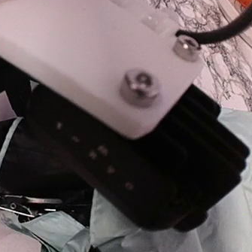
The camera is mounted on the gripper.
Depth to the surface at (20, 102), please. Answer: 150mm
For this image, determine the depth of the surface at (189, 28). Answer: 302mm
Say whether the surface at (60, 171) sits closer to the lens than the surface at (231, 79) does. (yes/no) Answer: Yes
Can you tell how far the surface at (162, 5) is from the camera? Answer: 306mm
